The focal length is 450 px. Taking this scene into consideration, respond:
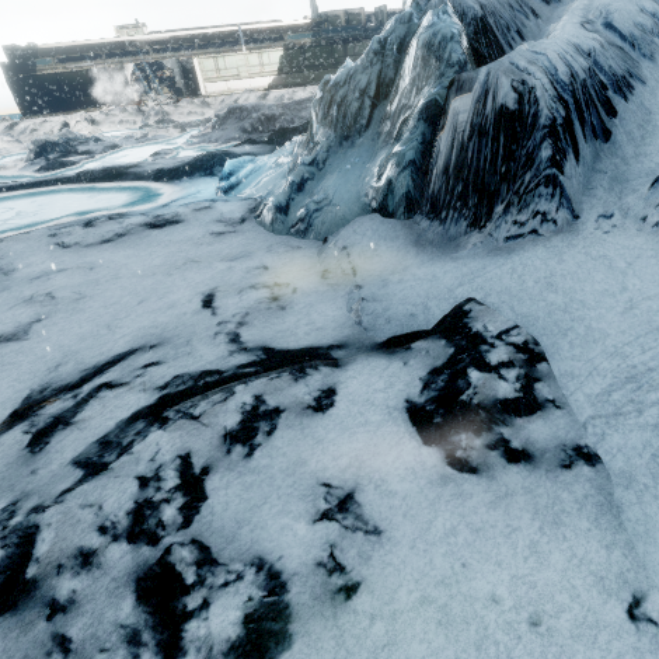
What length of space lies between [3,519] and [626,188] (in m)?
8.59

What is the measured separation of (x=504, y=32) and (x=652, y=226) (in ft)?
24.7

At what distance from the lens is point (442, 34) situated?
8914 mm

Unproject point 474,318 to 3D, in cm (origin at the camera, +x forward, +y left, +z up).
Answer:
(584, -194, 13)

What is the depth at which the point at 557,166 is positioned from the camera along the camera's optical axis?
6.46m

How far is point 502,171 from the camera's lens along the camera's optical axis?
23.2 feet

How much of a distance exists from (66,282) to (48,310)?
1354 mm

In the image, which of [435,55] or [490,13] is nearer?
[435,55]

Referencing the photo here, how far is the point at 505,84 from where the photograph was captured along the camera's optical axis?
679cm

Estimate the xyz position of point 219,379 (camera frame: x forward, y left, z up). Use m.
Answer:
(5.70, 1.36, -0.64)

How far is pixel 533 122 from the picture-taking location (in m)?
6.66

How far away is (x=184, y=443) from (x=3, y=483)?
2053 mm

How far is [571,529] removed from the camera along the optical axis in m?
3.55

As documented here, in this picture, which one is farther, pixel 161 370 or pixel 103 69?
pixel 103 69

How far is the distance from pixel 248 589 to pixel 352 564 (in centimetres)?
83

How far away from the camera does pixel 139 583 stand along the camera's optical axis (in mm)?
3594

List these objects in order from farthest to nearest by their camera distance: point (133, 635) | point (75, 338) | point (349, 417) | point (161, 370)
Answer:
point (75, 338), point (161, 370), point (349, 417), point (133, 635)

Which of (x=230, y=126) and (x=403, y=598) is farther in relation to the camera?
(x=230, y=126)

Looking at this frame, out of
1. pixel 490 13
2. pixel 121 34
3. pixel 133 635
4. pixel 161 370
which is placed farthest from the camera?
pixel 121 34

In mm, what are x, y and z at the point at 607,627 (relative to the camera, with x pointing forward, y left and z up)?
(2948, -1969, -2108)

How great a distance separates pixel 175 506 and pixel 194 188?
48.6 feet

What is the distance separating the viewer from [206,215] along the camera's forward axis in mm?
12938

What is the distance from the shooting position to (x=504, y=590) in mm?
3272
